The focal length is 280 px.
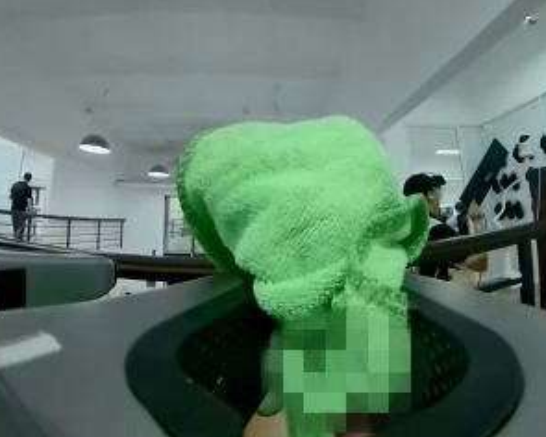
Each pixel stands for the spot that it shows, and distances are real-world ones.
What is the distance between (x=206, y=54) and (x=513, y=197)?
4.67 meters

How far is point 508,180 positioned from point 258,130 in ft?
13.69

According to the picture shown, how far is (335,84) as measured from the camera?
418.2cm

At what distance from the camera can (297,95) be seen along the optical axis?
4579 millimetres

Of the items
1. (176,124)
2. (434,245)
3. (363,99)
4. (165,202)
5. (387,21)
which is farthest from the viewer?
(165,202)

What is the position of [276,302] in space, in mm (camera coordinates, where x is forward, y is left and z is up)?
(84, -1, -24)

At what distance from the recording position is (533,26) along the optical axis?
1.74m

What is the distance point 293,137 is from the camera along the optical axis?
96mm

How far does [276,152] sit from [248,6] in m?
3.42

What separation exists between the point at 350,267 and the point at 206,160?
0.203 feet

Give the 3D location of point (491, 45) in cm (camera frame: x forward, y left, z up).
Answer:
(116.5, -135.8, 101.6)

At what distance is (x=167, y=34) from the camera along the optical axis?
3052 millimetres

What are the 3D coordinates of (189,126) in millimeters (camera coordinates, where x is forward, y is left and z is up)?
(5560, 1761, 1791)

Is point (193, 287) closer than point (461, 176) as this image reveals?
Yes

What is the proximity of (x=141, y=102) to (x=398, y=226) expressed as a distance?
5591 millimetres

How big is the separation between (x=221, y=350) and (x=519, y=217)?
4.14 metres

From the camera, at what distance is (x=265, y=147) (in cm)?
9.6

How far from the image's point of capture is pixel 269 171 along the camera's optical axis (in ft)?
0.30

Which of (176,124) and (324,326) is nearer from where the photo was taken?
(324,326)

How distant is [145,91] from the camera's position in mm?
4381

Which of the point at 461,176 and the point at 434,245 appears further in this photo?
the point at 461,176

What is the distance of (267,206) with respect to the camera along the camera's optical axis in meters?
0.09

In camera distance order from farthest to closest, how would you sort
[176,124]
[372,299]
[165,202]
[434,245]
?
[165,202] → [176,124] → [434,245] → [372,299]
